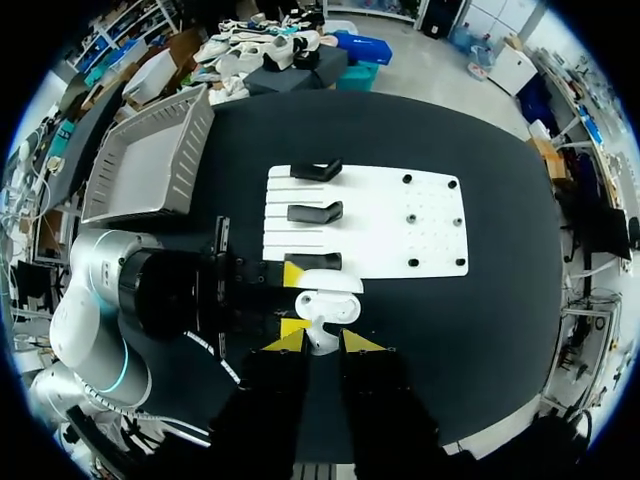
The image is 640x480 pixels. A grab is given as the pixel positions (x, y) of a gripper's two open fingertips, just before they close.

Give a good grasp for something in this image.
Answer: [[315, 233], [316, 202]]

